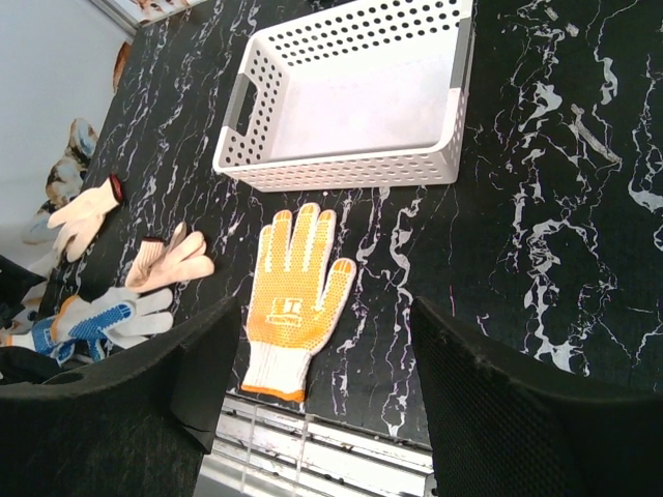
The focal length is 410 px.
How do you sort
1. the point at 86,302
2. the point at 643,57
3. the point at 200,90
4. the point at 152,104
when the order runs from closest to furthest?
the point at 643,57 → the point at 86,302 → the point at 200,90 → the point at 152,104

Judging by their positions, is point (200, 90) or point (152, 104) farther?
point (152, 104)

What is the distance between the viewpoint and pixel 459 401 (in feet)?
0.307

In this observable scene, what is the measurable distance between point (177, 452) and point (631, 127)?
43.6 cm

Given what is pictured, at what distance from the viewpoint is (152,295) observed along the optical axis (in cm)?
59.9

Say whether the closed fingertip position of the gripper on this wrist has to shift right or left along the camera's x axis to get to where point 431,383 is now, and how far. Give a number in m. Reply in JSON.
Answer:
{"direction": "right", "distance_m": 0.032}

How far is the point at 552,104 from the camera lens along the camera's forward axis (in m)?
0.402

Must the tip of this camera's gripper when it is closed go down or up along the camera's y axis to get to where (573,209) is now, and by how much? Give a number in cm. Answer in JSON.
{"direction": "up", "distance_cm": 5.9}

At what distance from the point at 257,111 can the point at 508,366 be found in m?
0.539

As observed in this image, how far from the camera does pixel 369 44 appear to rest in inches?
20.20

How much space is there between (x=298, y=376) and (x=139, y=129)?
0.607 m

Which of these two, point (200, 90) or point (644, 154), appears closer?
point (644, 154)

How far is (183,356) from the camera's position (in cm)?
9.1

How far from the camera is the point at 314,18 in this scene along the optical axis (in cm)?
49.5

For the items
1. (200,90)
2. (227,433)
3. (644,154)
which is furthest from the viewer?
(200,90)

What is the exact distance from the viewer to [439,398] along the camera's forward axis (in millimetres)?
110

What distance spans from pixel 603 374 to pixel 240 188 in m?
0.477

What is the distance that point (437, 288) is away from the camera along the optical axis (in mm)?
403

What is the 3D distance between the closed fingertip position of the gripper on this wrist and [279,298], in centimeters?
34.5

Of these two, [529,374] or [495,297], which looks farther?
[495,297]

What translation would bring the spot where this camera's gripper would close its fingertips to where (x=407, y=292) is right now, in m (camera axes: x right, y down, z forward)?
(0.080, 0.021, 0.268)

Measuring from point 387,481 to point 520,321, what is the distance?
19.1cm

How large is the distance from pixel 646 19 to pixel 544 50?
0.281ft

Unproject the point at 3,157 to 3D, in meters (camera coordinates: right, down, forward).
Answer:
(-0.625, -0.181, 0.763)

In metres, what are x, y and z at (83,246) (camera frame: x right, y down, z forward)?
(-0.455, -0.011, 0.736)

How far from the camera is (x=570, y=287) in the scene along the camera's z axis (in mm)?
347

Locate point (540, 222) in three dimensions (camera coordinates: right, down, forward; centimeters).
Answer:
(19.3, -2.9, 37.4)
